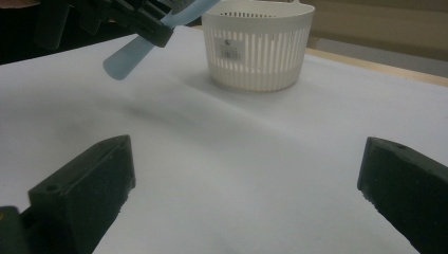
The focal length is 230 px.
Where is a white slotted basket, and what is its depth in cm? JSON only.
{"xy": [258, 44], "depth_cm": 29.8}
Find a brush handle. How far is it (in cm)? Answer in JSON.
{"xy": [132, 56], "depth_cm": 27.0}
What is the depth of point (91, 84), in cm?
37.1
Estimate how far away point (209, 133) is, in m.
0.261
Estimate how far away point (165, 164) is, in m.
0.225
